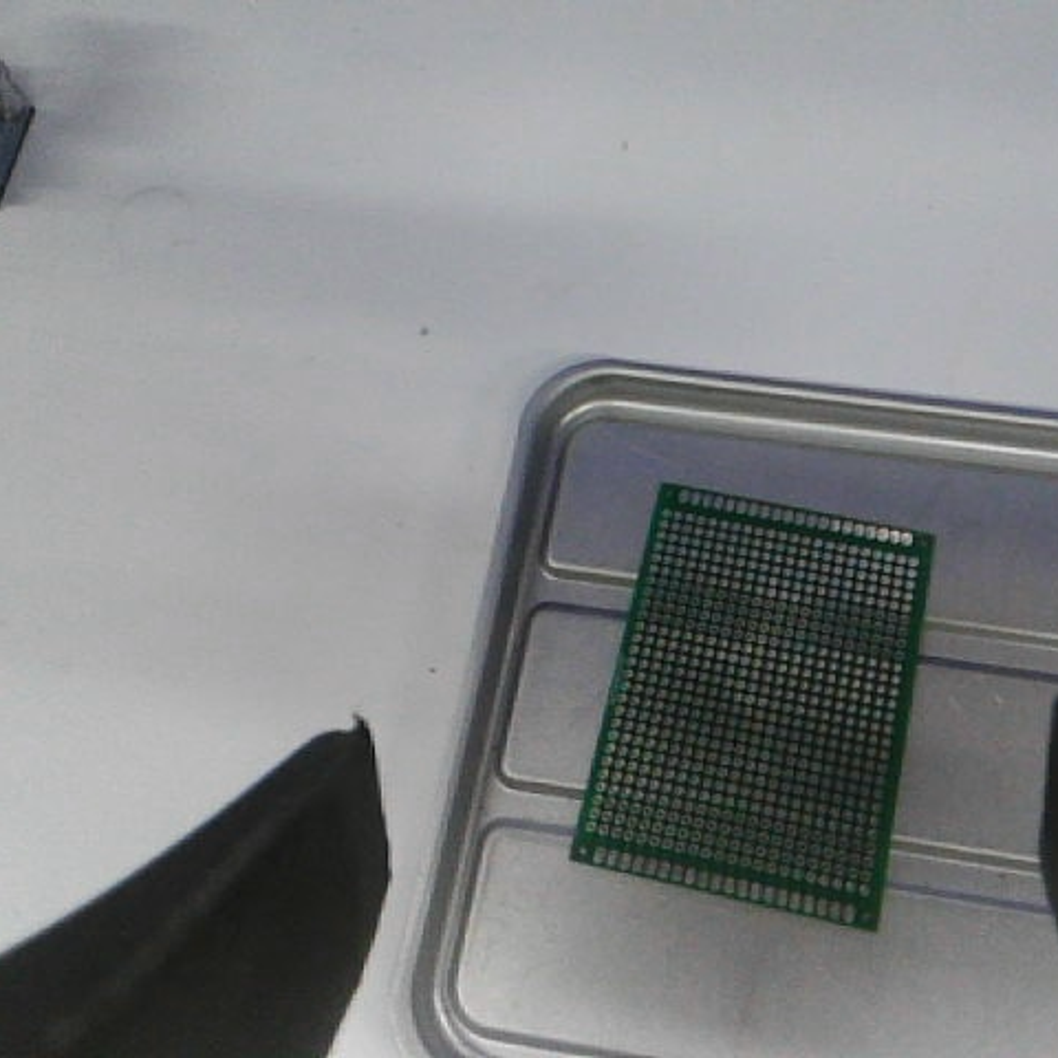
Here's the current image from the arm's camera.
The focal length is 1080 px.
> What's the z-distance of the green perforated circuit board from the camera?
22 centimeters.
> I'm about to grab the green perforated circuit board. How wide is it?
6 centimeters.
